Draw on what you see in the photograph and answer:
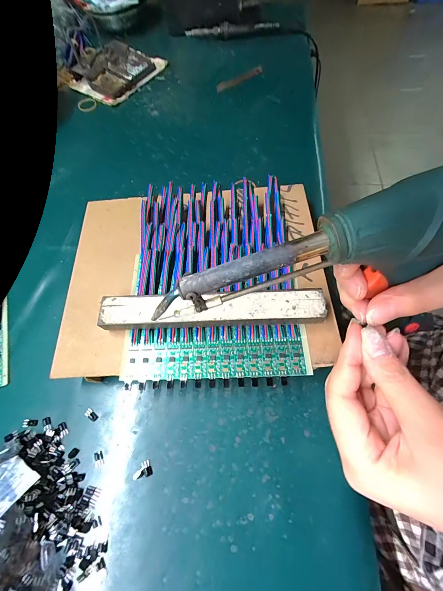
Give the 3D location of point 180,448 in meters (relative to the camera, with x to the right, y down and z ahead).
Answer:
(-0.037, 0.137, 0.234)

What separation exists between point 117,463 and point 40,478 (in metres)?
0.06

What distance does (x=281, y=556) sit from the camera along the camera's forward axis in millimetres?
197

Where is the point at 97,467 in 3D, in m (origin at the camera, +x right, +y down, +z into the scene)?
(-0.110, 0.152, 0.232)

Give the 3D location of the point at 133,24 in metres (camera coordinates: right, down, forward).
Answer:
(-0.185, -0.570, 0.550)

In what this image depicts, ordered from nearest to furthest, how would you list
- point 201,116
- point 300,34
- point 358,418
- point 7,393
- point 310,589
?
point 358,418 < point 310,589 < point 7,393 < point 201,116 < point 300,34

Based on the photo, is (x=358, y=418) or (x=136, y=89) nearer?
(x=358, y=418)

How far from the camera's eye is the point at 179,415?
0.805 feet

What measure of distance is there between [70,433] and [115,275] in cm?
15.5

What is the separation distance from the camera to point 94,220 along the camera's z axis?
0.30 m

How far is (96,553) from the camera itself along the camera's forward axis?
0.21m

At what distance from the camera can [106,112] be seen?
1.498 ft

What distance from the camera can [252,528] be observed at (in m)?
0.21

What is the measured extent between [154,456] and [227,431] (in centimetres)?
6.8

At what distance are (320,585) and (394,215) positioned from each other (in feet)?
0.85

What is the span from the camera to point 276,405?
0.797ft

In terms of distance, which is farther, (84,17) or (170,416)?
(84,17)

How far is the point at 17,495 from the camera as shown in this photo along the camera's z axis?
0.693 ft

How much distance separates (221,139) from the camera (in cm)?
41.0

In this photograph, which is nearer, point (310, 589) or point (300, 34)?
point (310, 589)

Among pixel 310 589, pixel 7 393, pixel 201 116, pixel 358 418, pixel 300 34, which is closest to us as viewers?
pixel 358 418

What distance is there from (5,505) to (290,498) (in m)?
0.23

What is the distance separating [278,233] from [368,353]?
0.15 m
